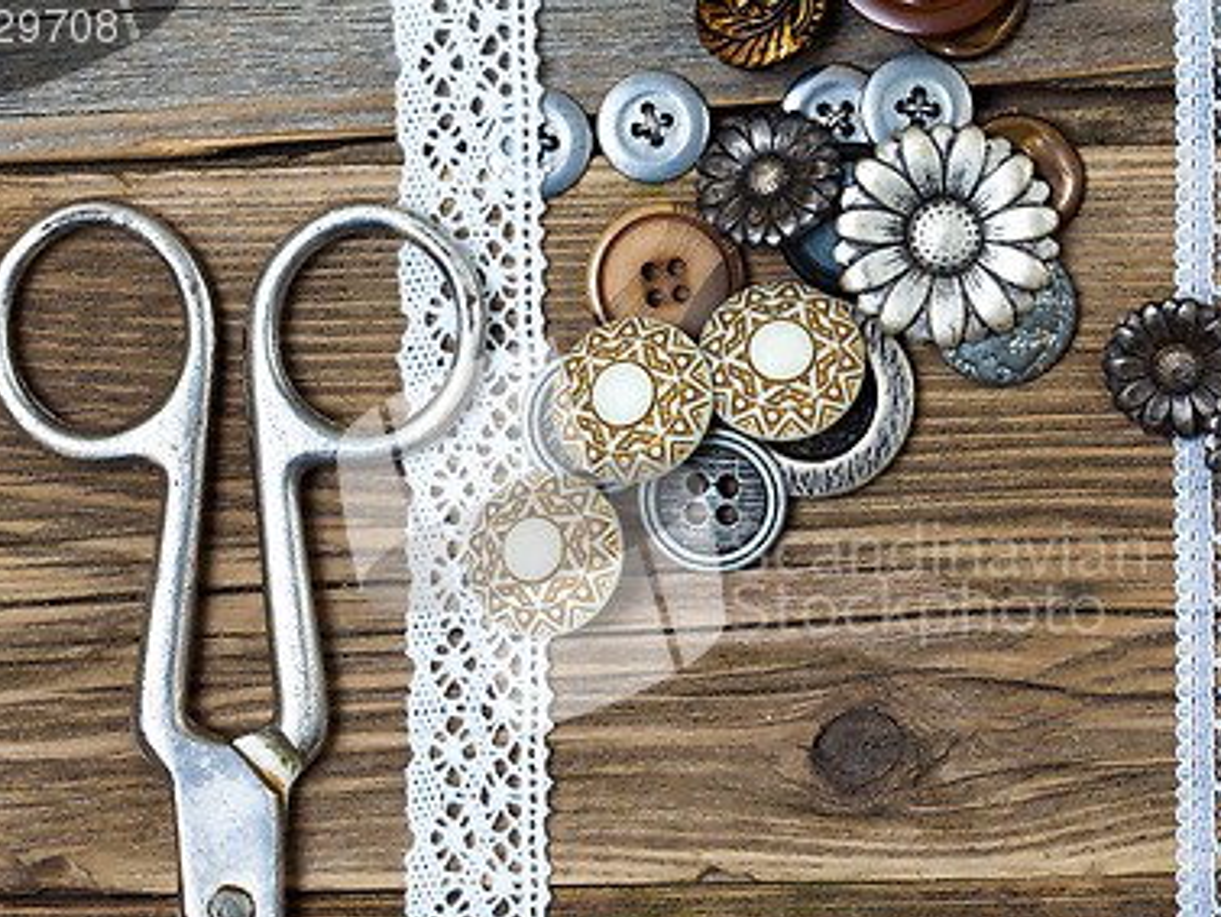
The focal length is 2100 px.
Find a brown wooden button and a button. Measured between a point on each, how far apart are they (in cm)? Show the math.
Brown wooden button: pixel (662, 267), depth ~ 33.0 cm
Button: pixel (856, 429), depth ~ 32.8 cm
Difference in the image plane ~ 4.0 cm
Depth difference = 33.0 - 32.8 = 0.2 cm
Straight-line distance = sqrt(difference in the image plane**2 + depth difference**2) = sqrt(4.0**2 + 0.2**2) = 4.0 cm
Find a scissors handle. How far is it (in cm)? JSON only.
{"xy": [325, 445], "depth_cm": 32.1}
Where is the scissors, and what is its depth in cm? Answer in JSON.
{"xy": [296, 733], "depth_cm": 32.2}
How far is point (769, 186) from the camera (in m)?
0.321
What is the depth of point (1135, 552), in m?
0.331
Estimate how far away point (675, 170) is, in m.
0.329
